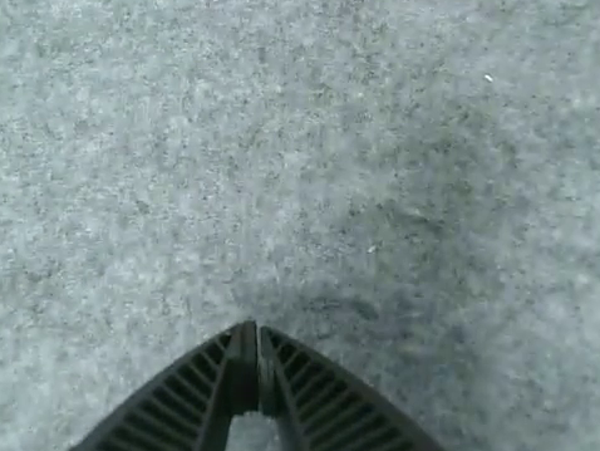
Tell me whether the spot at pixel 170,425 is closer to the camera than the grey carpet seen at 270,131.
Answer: yep
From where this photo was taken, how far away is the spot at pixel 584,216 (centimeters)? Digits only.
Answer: 17.2
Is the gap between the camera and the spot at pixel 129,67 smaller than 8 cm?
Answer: nope
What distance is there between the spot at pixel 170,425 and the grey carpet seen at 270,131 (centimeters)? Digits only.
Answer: 10.6
